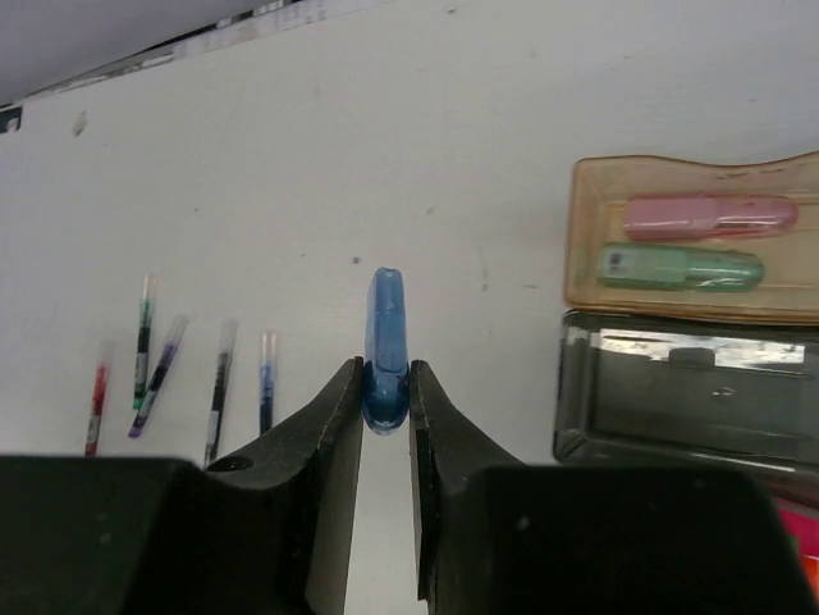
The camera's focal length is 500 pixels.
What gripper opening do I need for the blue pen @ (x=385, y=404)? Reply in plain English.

Approximately 0.5 inches.

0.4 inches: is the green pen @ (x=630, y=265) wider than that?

yes

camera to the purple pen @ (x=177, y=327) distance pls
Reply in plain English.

I'd estimate 20.0 inches.

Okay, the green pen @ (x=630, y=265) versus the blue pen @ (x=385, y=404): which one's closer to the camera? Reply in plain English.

Pretty sure it's the blue pen.

